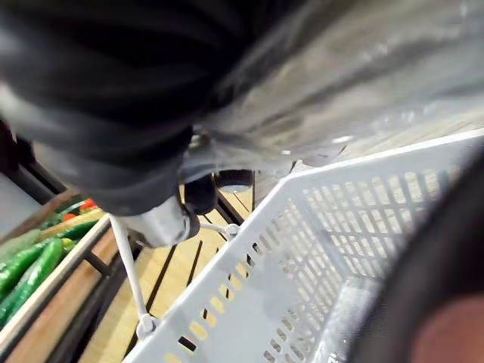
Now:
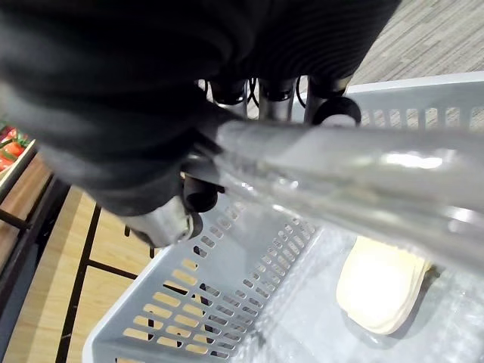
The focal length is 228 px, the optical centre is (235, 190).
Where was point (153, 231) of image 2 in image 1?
on the gripper
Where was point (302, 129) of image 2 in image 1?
moved
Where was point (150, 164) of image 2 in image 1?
on the gripper
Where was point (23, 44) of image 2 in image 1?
on the gripper
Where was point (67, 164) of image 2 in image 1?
on the gripper
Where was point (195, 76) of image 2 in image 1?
on the gripper
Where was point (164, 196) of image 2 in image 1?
on the gripper
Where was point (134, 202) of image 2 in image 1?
on the gripper
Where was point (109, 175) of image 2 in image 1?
on the gripper
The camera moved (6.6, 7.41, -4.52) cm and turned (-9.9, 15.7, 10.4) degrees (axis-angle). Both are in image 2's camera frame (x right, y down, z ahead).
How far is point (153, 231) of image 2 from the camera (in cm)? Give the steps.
In image 1: it moves with the camera, so can't triangulate
Depth ≈ 9.2 cm
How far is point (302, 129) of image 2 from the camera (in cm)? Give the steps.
In image 1: it moved, so can't triangulate
Depth ≈ 6.6 cm
